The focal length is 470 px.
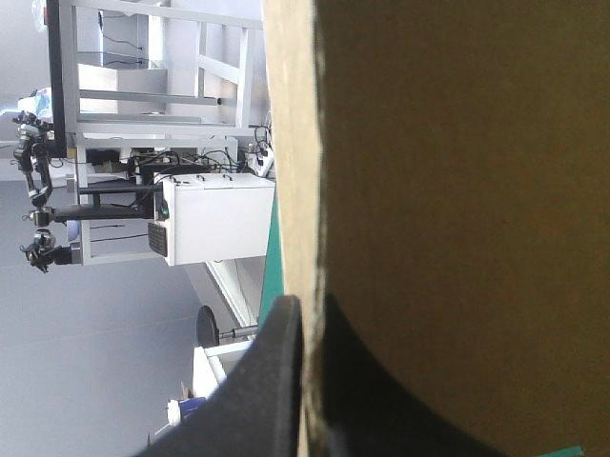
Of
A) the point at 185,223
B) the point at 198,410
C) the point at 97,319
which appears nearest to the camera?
the point at 198,410

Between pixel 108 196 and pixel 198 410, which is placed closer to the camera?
pixel 198 410

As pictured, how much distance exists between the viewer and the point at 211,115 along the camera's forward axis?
3.12 meters

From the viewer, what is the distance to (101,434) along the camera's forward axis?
2.33 metres

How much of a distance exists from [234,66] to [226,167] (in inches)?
22.52

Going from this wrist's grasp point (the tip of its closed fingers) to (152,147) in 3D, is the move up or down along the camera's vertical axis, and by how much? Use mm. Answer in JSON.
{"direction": "up", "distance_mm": 353}

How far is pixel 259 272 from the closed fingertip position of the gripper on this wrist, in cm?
272.4

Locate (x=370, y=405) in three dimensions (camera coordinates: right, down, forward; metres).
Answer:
(0.010, 0.030, 0.070)

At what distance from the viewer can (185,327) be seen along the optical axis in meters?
3.12

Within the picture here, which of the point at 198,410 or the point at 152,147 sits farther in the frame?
the point at 152,147

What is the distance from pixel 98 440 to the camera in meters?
2.30

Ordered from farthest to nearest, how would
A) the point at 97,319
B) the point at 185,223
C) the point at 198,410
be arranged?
the point at 97,319, the point at 185,223, the point at 198,410

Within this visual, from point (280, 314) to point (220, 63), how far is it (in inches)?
107.99

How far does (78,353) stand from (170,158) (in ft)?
4.11

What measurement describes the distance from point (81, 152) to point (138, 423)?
1.41 m

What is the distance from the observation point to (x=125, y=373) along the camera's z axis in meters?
2.69

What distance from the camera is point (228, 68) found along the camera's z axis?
8.458ft

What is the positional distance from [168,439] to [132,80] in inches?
149.06

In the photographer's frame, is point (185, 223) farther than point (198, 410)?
Yes

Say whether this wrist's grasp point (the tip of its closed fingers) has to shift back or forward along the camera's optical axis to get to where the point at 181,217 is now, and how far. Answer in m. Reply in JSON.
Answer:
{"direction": "forward", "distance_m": 2.046}

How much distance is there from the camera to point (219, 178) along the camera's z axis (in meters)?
2.40

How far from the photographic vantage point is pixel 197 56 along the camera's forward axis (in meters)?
2.99

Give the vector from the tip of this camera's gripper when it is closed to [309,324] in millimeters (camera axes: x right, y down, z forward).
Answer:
(0, -6, -19)

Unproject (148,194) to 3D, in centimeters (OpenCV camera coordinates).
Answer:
(-77.7, -5.2, 239.7)

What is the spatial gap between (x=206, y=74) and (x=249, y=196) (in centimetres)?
121.2

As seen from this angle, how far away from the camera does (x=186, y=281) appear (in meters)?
3.60

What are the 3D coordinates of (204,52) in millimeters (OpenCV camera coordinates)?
(-613, -965, 2997)
